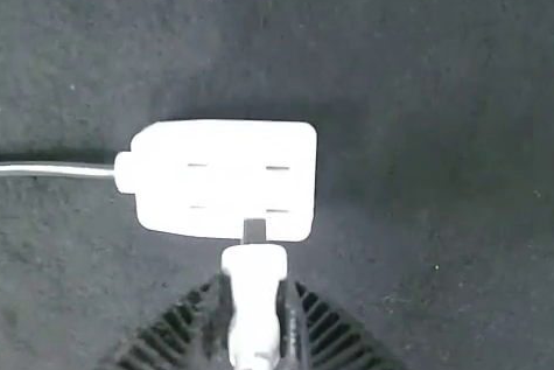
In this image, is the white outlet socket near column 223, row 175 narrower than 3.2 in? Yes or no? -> Yes
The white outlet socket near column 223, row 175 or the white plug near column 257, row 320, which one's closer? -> The white plug
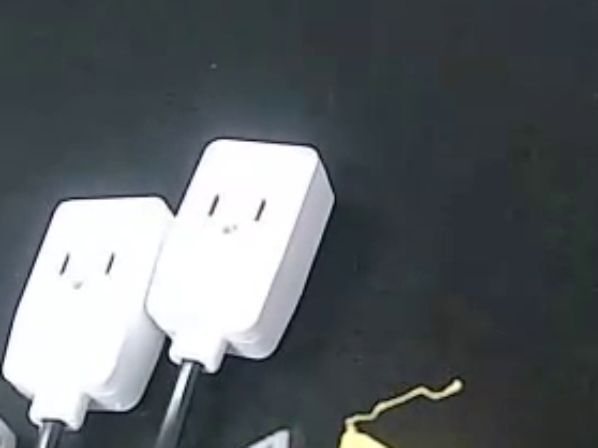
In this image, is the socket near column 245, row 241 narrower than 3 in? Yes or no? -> Yes
